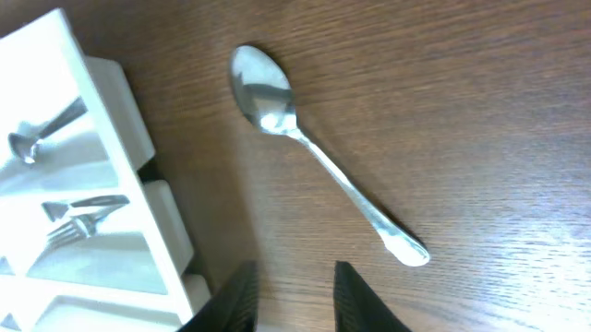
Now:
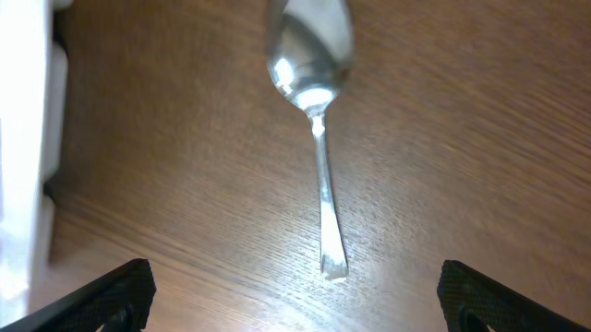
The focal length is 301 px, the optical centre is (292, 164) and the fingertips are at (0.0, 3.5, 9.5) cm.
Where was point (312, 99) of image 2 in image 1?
[287, 124]
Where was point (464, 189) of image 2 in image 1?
[472, 112]
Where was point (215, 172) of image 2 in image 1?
[272, 211]
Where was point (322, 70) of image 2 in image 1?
[285, 103]
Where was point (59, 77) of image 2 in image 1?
[167, 196]
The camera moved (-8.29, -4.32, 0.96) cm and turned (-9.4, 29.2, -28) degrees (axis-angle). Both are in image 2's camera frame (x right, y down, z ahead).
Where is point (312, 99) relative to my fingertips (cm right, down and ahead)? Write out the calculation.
In image 1: (287, 124)
Lens distortion: small
Without the rotation = (287, 124) rotated by (9.4, -29.2, 28) degrees = (159, 25)
Parallax in x = 159 - 312 = -153 px
Pixels from centre = 159 - 292 = -133 px
Depth = (focal length * move right - pixels from centre * move ahead) / parallax = (301 * (-8.29) - (-133) * 0.96) / (-153) = (-2495.29 - (-127.68)) / (-153) = -2367.61 / (-153) = 15.5 cm
Right of the camera = (x - centre x) * depth / focal length = (312 - 292) * 15.5 / 301 = 1.0 cm
Down from the camera = (y - centre y) * depth / focal length = (99 - 164) * 15.5 / 301 = -3.3 cm
Offset = (right, down, depth) - fingertips = (1.0, -3.3, 15.5) - (0.0, 3.5, 9.5) = (1.0, -6.8, 6.0) cm
If I closed now, would that point be between the fingertips? no
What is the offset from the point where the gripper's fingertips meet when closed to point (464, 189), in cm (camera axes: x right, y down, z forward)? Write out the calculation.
In image 1: (472, 112)
Lens distortion: small
Without the rotation = (472, 112) rotated by (9.4, -29.2, 28) degrees = (321, 118)
Parallax in x = 321 - 464 = -143 px
Pixels from centre = 321 - 292 = 29 px
Depth = (focal length * move right - pixels from centre * move ahead) / parallax = (301 * (-8.29) - 29 * 0.96) / (-143) = (-2495.29 - 27.84) / (-143) = -2523.13 / (-143) = 17.6 cm
Right of the camera = (x - centre x) * depth / focal length = (464 - 292) * 17.6 / 301 = 10.1 cm
Down from the camera = (y - centre y) * depth / focal length = (189 - 164) * 17.6 / 301 = 1.5 cm
Offset = (right, down, depth) - fingertips = (10.1, 1.5, 17.6) - (0.0, 3.5, 9.5) = (10.1, -2.0, 8.1) cm
If I closed now, would that point be between the fingertips? no
